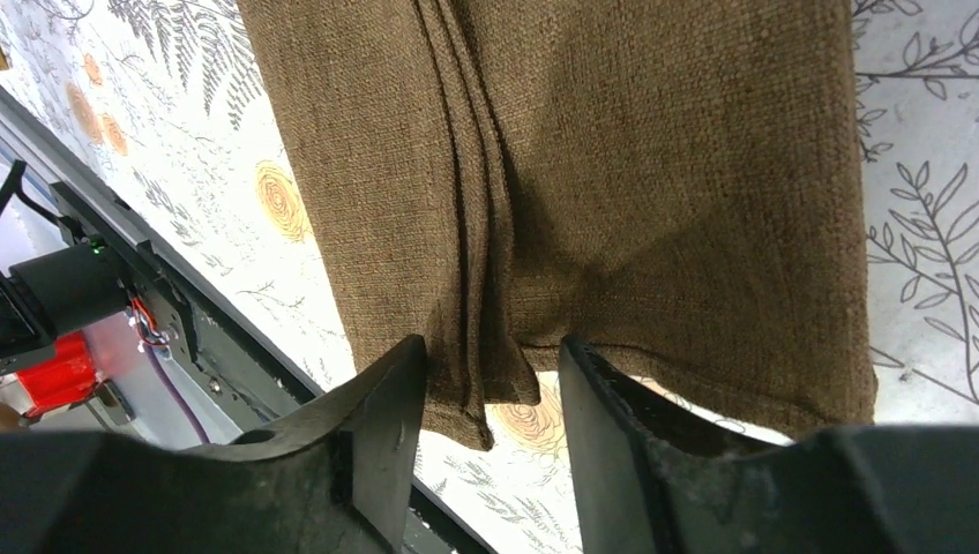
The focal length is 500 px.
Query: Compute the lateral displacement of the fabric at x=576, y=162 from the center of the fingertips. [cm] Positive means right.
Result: +2.0
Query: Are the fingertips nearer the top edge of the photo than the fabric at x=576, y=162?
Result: no
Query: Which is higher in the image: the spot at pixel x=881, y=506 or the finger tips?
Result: the finger tips
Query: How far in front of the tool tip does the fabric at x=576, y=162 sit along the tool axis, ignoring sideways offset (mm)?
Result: 14
